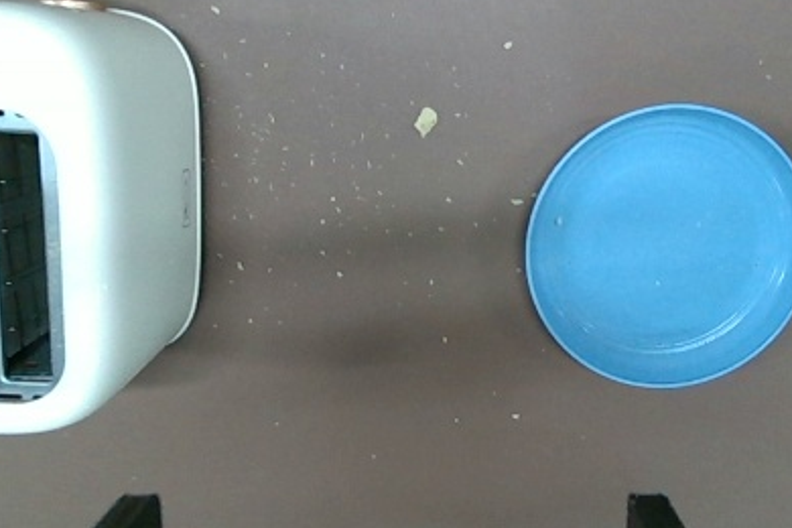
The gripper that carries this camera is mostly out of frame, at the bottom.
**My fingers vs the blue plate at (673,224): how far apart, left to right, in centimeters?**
right by 16.8 centimeters

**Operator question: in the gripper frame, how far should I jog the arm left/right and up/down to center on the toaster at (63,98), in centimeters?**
left by 17.4 centimeters, up by 9.9 centimeters

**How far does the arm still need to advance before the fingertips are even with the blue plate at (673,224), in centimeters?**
around 39.0 centimeters

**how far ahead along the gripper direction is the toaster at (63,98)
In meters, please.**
around 0.220 meters

